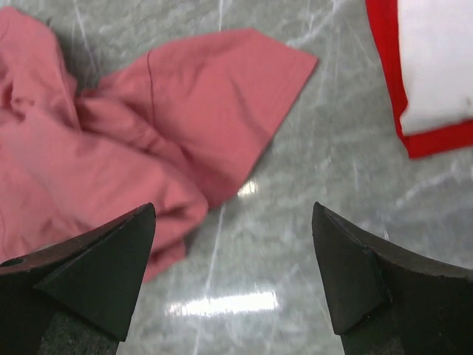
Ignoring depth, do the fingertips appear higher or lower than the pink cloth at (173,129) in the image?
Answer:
Lower
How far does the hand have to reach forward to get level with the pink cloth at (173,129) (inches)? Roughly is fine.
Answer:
About 6 in
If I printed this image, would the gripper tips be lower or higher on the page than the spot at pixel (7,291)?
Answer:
Higher
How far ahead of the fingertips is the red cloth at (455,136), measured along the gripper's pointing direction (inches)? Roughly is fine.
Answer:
About 4 in
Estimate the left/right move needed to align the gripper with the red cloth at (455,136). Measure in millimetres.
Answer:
Right: 174 mm
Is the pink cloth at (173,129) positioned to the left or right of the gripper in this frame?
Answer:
Left
